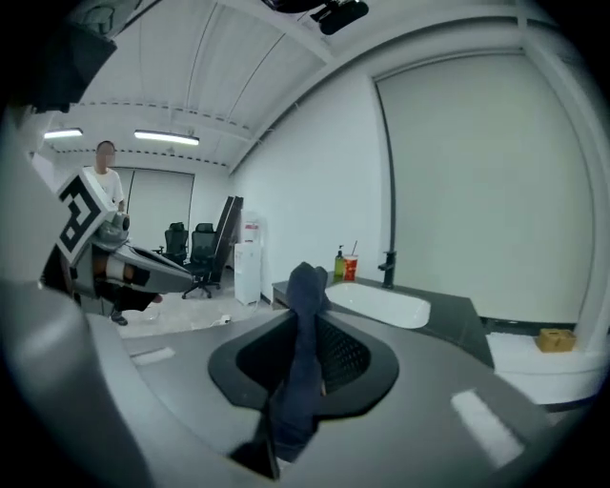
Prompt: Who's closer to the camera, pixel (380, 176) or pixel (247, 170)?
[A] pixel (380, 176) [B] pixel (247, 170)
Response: [A]

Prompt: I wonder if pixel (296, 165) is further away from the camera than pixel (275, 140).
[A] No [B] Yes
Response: [A]

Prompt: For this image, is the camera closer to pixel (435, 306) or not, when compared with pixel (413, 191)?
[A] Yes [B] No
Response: [A]

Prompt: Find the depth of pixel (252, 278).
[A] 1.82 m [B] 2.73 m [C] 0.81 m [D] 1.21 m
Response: [A]

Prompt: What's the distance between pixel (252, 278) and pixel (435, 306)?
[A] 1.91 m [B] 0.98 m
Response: [A]

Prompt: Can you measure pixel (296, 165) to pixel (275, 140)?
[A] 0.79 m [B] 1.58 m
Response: [A]

